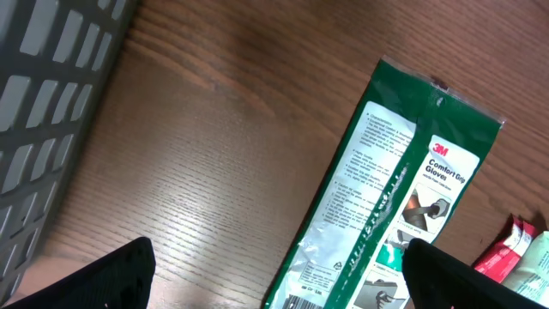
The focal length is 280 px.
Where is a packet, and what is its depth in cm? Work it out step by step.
Position in the image: (418, 138)
Edge pixels: (322, 180), (436, 235)
Size in pixels = sqrt((436 - 322)^2 + (235 - 180)^2) = 127 px
Actual size ≈ 12.6 cm
Distance = focal length * actual size / size in pixels = 280 * 12.6 / 127 = 27.8 cm
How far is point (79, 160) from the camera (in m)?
0.239
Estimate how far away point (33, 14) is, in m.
0.113
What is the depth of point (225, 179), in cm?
25.5
